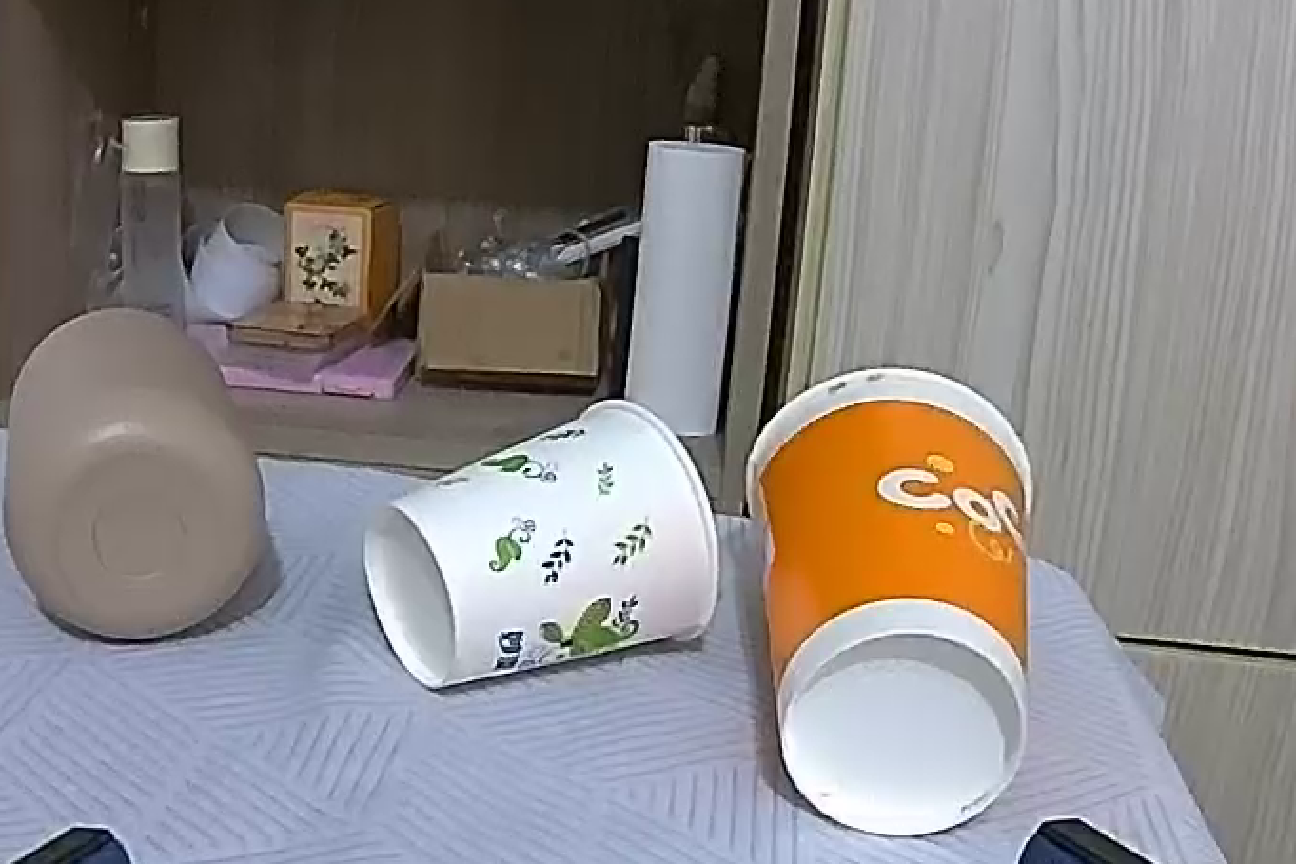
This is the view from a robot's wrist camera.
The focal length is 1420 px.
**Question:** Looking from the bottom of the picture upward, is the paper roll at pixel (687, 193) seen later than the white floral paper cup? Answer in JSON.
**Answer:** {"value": "yes"}

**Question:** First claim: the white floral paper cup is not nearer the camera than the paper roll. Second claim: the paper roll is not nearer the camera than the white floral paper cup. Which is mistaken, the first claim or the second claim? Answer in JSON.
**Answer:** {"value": "the first claim"}

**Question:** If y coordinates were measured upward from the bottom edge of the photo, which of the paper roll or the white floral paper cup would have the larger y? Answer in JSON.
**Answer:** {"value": "the paper roll"}

